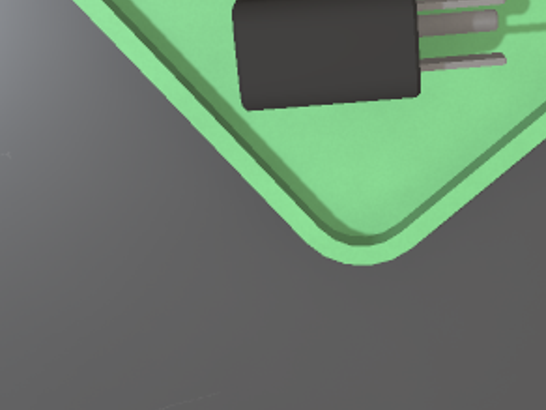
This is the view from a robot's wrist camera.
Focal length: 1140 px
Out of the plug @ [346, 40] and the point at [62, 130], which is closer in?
The plug @ [346, 40]

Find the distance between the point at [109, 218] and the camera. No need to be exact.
Approximately 29 cm

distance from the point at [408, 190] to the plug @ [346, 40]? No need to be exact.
Approximately 6 cm

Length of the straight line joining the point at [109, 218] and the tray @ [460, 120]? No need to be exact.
Approximately 9 cm

